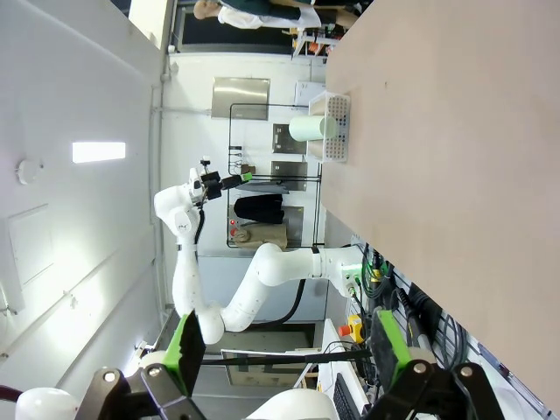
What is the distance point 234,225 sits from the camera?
4231mm

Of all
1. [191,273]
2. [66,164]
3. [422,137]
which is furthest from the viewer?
[66,164]

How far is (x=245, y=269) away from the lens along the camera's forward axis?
404.5 cm

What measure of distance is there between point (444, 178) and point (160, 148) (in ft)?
13.821

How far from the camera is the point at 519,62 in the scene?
240 mm

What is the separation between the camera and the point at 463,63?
0.341 m

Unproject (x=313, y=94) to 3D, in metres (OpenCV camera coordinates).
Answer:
(0.402, -1.672, 3.884)

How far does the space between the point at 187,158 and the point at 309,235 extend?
1970 millimetres

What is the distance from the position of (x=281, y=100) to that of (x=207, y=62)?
3.790 feet

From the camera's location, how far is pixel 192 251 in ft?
3.455

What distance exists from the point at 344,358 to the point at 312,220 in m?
3.630

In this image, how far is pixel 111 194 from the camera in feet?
9.349

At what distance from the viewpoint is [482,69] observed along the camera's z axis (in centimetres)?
30.6

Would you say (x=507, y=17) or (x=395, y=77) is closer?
(x=507, y=17)

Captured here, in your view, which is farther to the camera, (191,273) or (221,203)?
(221,203)

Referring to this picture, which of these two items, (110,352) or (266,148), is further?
(266,148)

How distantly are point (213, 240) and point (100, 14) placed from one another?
3.149m

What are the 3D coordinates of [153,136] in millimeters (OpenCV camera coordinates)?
(-1677, -1121, 3808)

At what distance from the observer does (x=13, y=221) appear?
4.745 ft

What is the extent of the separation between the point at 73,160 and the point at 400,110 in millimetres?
2480

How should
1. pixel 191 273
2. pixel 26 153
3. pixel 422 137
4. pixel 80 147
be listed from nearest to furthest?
1. pixel 422 137
2. pixel 191 273
3. pixel 26 153
4. pixel 80 147

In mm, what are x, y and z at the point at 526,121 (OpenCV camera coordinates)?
(251, -105, 248)

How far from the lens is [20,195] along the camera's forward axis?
4.945ft
